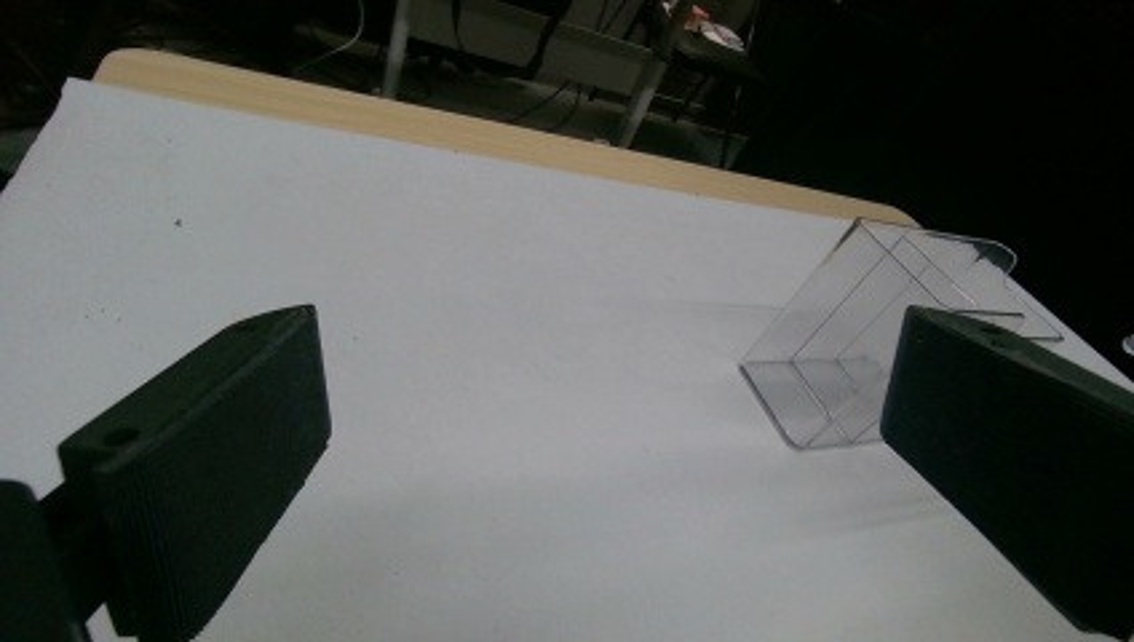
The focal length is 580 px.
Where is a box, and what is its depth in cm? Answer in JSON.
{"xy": [859, 333], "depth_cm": 25.8}
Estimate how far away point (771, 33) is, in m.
1.91
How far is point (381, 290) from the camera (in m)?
0.27
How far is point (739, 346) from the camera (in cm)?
34.1
